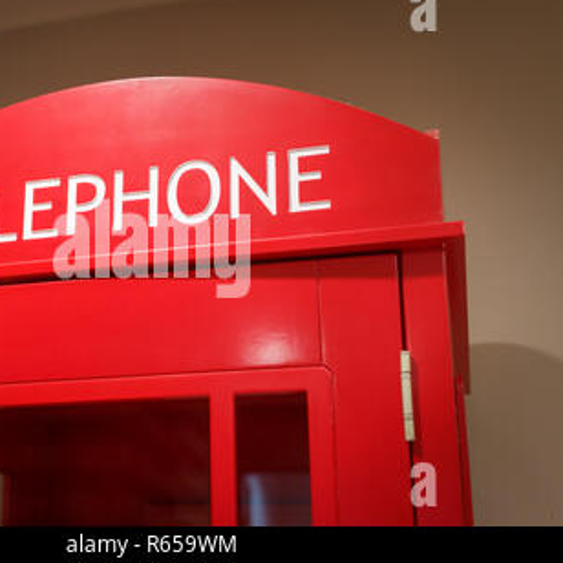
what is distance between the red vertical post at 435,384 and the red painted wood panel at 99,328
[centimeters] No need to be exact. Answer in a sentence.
Going straight from the red vertical post at 435,384 to the red painted wood panel at 99,328 covers 43 cm.

